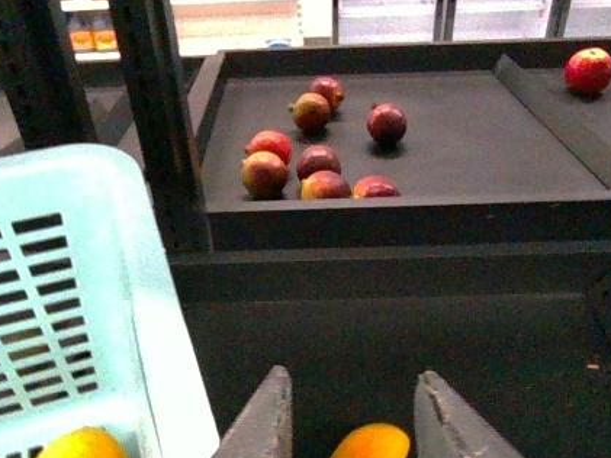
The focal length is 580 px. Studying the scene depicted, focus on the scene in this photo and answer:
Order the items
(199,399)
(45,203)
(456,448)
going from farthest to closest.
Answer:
1. (45,203)
2. (199,399)
3. (456,448)

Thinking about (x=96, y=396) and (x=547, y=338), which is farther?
(x=547, y=338)

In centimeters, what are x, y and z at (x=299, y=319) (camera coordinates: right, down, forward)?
(-0.7, 12.0, 75.9)

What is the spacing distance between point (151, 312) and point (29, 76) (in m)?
0.558

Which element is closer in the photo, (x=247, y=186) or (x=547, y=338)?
(x=547, y=338)

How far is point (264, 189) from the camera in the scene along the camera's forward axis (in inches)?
39.09

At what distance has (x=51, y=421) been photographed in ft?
1.247

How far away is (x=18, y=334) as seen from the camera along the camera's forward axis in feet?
1.132

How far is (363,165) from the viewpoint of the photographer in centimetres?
108.0

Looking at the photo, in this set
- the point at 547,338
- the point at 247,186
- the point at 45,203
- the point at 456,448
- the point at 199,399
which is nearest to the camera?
the point at 456,448

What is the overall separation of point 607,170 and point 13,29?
944mm

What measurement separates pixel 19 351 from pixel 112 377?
0.060 meters

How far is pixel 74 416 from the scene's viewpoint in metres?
0.383

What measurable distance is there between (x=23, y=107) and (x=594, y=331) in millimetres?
761

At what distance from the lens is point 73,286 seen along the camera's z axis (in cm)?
34.2

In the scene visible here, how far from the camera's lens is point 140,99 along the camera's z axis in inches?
27.79

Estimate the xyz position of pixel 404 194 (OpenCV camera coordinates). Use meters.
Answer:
(0.168, -0.057, 0.992)

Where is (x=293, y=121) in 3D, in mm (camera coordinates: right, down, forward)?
(-25, -235, 1276)

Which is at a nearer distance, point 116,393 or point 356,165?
point 116,393

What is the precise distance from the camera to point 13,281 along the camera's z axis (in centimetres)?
32.0

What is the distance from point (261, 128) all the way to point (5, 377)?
94.5cm

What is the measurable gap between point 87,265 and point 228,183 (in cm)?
73.1

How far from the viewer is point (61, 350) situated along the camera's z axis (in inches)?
14.04
